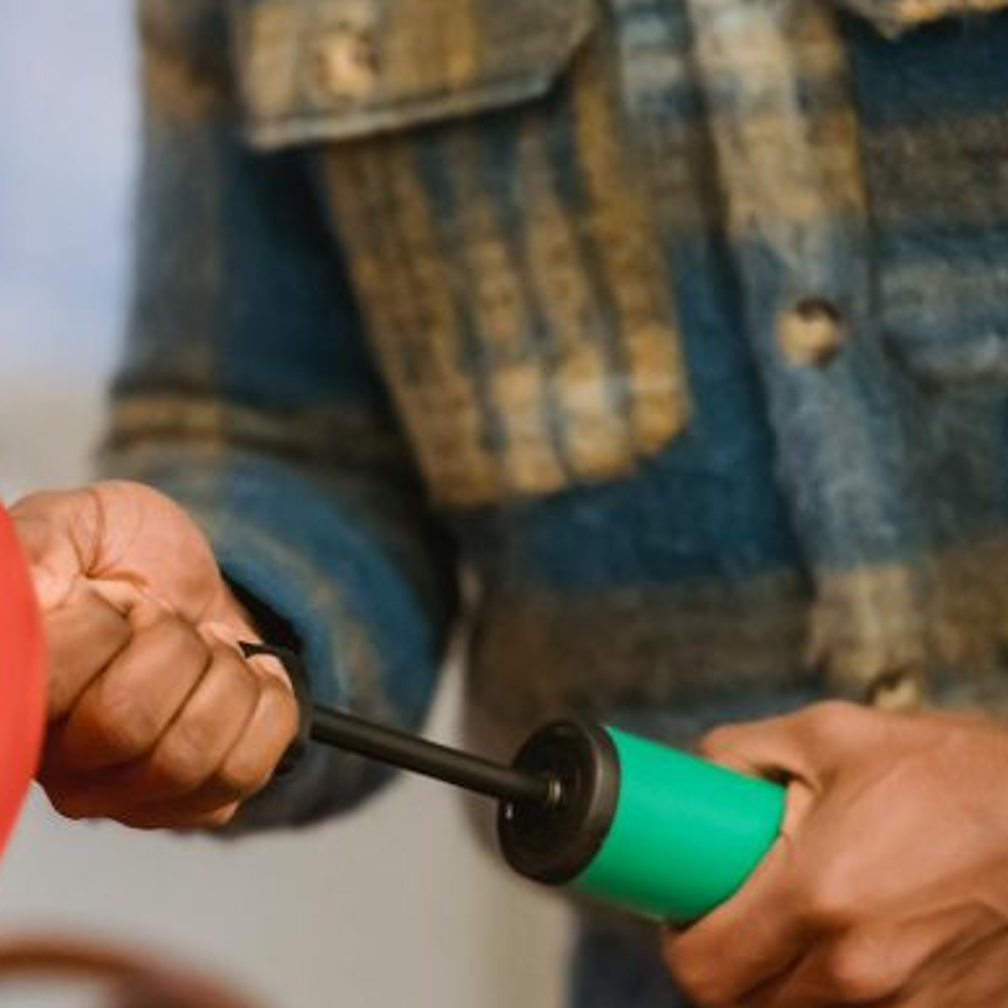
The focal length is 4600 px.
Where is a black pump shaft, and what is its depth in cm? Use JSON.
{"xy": [407, 746], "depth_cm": 155.8}
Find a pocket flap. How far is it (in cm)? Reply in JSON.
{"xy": [402, 22], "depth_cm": 186.3}
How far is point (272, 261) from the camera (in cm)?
194.7
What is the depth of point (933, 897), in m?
1.624
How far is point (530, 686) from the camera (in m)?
1.914
